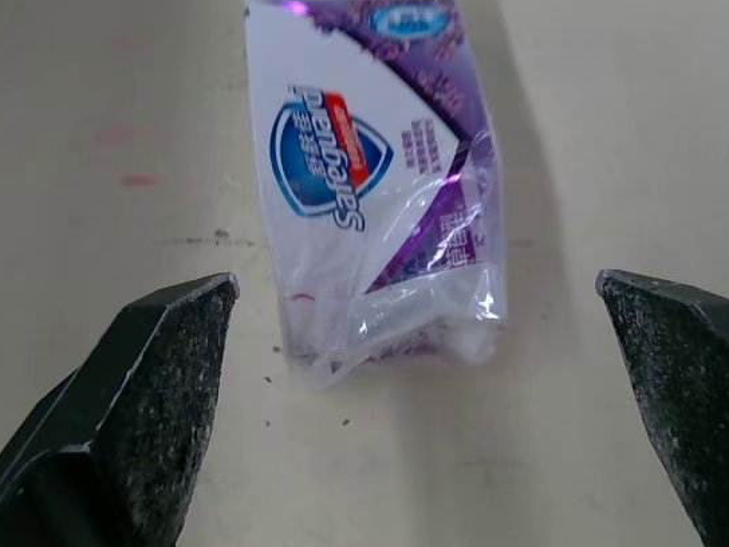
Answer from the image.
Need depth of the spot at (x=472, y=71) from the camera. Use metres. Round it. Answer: It's roughly 0.14 m from the lens.
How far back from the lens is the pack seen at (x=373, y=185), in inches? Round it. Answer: About 5 in from the camera.
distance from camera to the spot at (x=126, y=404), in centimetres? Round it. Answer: The camera is 6 cm from the spot at (x=126, y=404).
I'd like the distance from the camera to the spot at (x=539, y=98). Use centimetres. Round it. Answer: 18 cm.
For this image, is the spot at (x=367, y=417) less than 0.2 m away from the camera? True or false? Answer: True.
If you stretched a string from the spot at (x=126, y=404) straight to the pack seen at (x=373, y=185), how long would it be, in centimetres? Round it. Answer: About 8 cm.
